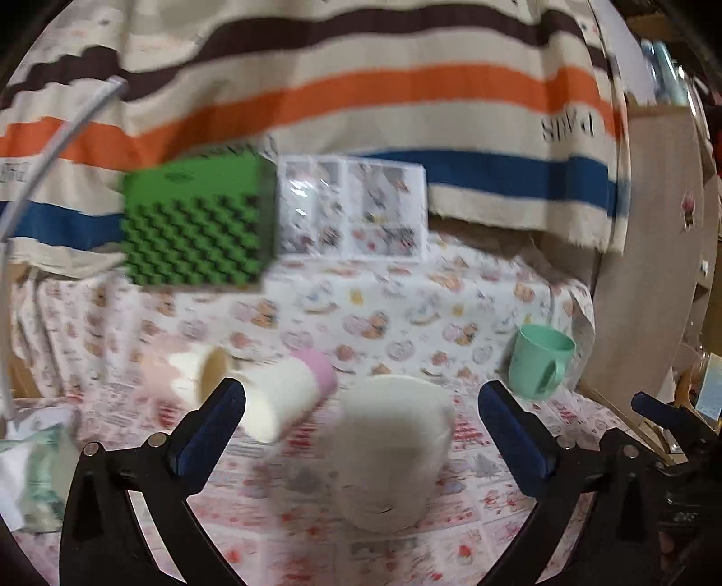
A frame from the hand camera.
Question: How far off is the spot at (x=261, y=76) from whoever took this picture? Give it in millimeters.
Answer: Approximately 270 mm.

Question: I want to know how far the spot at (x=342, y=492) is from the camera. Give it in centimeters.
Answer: Approximately 16.3 cm.

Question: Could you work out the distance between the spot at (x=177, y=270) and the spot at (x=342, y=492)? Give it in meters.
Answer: Approximately 0.267 m.

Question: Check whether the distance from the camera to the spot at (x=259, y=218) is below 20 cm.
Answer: No.

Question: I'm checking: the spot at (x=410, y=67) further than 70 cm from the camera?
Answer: No.

